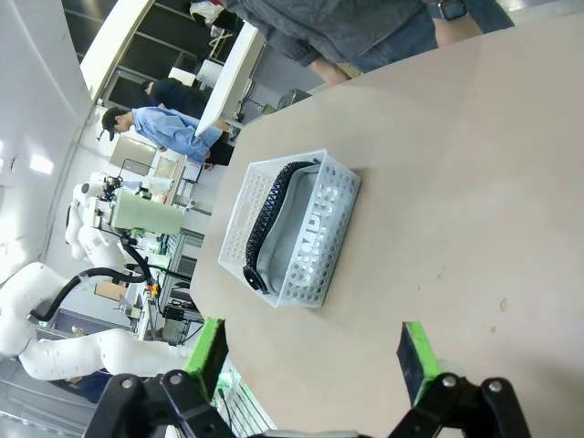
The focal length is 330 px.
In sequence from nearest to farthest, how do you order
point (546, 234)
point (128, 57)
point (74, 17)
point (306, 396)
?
point (546, 234) < point (306, 396) < point (74, 17) < point (128, 57)

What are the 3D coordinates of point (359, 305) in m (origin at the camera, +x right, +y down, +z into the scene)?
(0.095, 0.097, 0.414)

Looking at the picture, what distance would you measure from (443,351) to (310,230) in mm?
213

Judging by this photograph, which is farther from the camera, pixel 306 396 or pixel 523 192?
pixel 306 396

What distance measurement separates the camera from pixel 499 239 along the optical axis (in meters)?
0.247

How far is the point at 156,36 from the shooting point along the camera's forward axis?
13.708ft

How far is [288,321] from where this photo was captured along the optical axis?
558mm

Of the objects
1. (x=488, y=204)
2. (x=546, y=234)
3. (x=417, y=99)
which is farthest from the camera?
(x=417, y=99)

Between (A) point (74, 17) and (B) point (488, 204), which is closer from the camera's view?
(B) point (488, 204)

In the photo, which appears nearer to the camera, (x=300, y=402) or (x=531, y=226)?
(x=531, y=226)

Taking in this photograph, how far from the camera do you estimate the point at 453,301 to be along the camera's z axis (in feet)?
0.920

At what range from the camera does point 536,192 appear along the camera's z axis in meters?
0.218

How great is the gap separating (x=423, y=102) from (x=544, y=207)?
0.738 ft

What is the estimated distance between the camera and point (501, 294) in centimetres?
23.3

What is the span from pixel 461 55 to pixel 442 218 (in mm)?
203

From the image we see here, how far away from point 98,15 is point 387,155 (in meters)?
5.062

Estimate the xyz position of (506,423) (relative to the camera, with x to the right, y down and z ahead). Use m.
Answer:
(0.066, 0.058, 0.072)

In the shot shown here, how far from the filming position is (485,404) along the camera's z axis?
8.5 centimetres

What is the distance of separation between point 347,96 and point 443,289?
435 mm

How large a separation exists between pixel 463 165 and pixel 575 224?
0.142 m

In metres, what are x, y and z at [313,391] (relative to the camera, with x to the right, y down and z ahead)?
(0.041, 0.242, 0.459)

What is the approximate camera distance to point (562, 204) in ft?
0.632

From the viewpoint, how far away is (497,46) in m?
0.268
